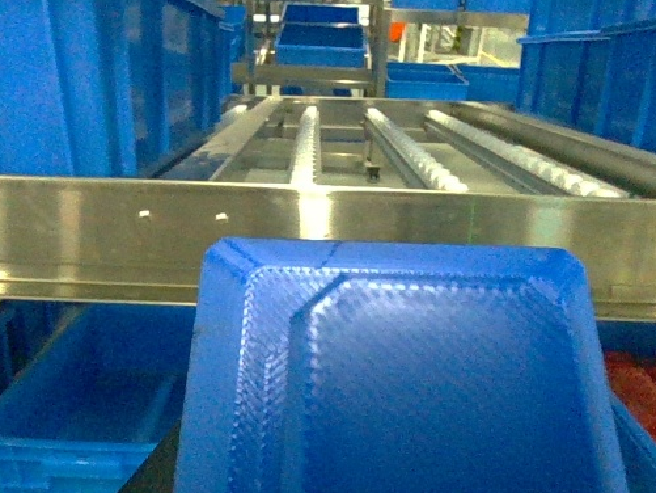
| the surface at (149, 181) distance from viewpoint | 371 mm |
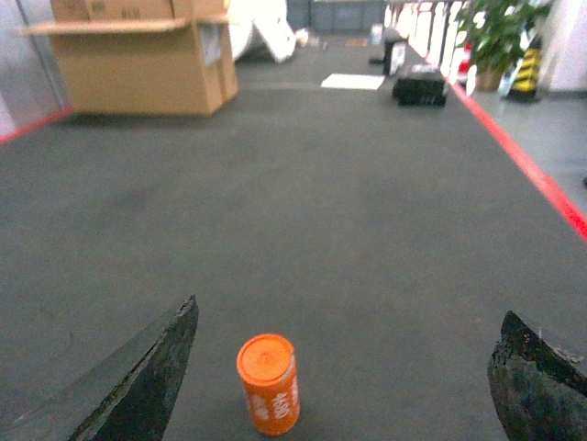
| the surface at (538, 359) distance from viewpoint | 81 mm |
